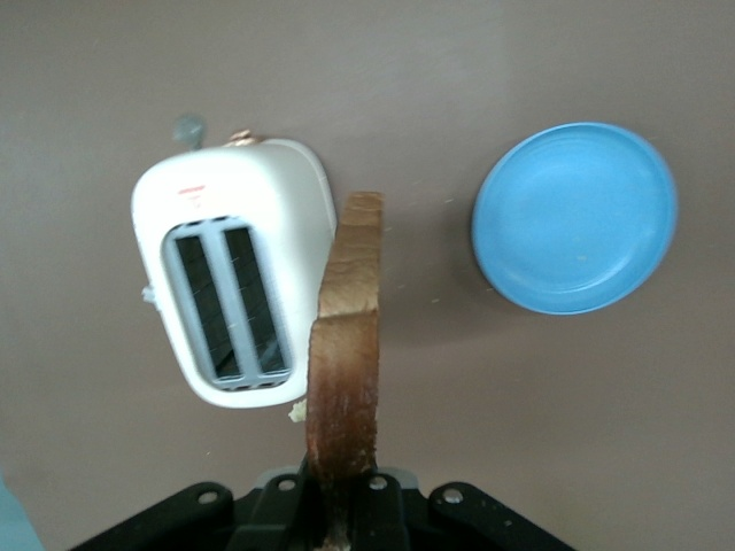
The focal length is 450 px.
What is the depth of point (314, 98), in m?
0.460
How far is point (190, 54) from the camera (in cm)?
45.7
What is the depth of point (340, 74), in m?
0.451
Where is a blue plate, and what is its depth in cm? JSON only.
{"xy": [573, 218], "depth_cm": 46.9}
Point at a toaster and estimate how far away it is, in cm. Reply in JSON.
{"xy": [218, 206], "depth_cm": 33.7}
